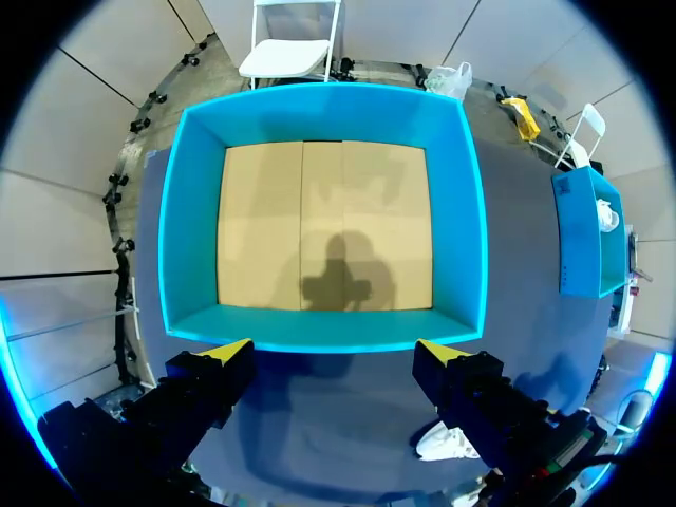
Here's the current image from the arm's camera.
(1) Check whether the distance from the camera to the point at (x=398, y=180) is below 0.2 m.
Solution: No.
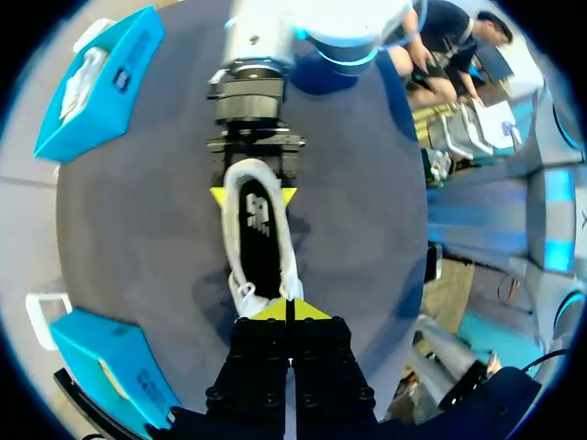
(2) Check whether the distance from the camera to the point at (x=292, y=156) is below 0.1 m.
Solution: No.
